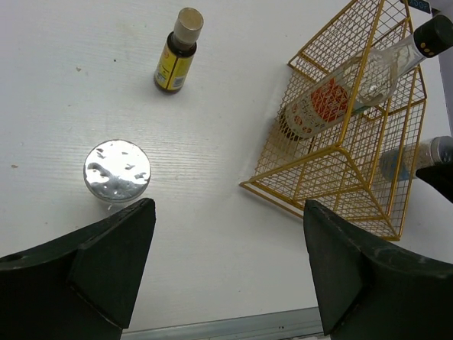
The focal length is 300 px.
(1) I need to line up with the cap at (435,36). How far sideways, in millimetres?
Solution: Right 177 millimetres
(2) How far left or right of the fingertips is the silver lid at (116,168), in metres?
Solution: Left 0.105 metres
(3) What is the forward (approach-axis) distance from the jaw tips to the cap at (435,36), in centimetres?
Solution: 17.6 centimetres
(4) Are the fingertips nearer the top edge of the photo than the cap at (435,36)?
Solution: No
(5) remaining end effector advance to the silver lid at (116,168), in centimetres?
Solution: 8.9 centimetres
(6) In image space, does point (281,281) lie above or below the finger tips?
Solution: Below
